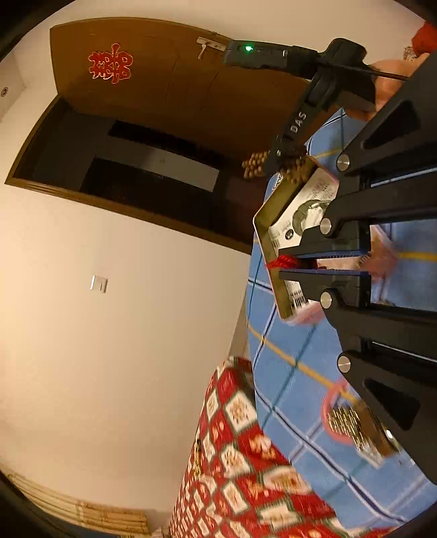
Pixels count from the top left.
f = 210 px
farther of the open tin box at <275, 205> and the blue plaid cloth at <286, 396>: the open tin box
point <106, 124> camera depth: 2.24 m
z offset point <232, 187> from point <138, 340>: 1.55 m
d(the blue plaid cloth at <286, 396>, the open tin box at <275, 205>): 0.30 m
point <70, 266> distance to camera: 0.96 m
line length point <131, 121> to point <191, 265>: 1.30 m
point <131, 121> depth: 1.22 m
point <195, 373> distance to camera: 1.29 m
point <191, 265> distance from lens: 1.30 m
